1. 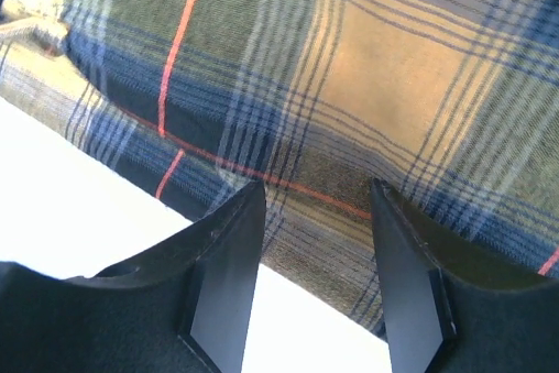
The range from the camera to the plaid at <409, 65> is 12.8 cm.
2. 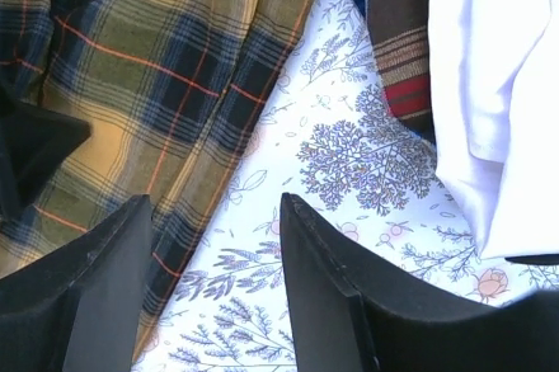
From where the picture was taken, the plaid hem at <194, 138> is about 34.3 cm away.
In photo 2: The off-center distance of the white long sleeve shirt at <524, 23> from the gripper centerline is 11.4 cm to the right.
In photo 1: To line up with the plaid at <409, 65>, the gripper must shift right.
